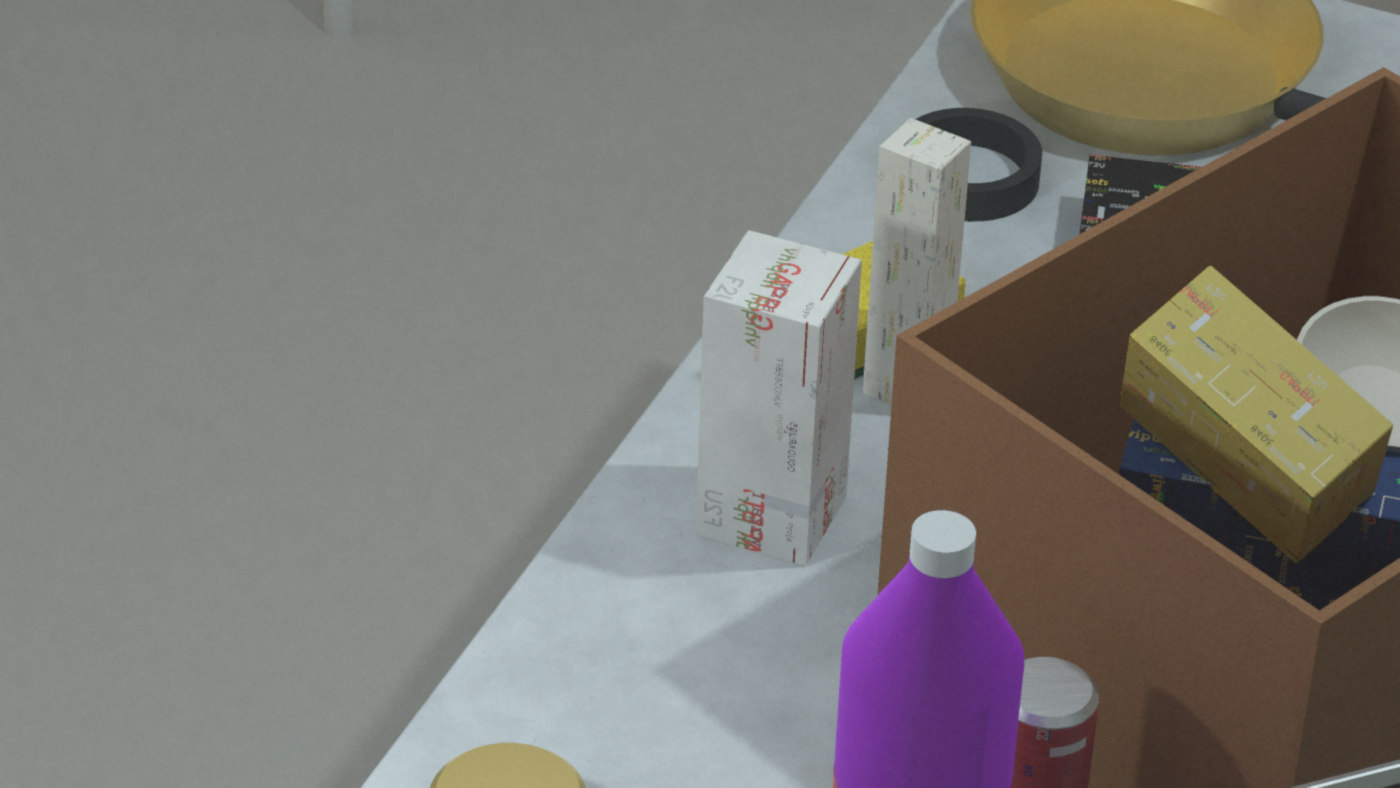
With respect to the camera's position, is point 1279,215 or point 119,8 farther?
point 119,8

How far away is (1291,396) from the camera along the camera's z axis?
203.9cm

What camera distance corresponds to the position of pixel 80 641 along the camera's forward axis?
10.557 ft

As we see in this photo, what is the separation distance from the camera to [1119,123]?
257.2 cm

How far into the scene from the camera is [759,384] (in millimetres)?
2207

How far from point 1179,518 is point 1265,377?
110mm

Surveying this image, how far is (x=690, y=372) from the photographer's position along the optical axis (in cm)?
241.5

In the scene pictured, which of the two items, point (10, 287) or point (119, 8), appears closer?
point (10, 287)

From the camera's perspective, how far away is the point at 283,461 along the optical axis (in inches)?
134.00

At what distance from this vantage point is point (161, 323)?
11.648ft

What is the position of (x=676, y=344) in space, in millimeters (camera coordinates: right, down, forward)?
(-21, -45, 3546)

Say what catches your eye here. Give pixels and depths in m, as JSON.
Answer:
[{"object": "box", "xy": [776, 396], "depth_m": 2.207}]

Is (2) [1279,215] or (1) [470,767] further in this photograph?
(2) [1279,215]

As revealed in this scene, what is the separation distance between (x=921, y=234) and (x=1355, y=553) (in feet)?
1.142

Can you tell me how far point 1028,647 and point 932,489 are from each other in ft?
0.328

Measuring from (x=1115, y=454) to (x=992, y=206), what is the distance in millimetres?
292

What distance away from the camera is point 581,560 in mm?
2275

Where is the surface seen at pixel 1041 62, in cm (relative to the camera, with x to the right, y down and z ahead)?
(23.5, -22.8, 268.4)
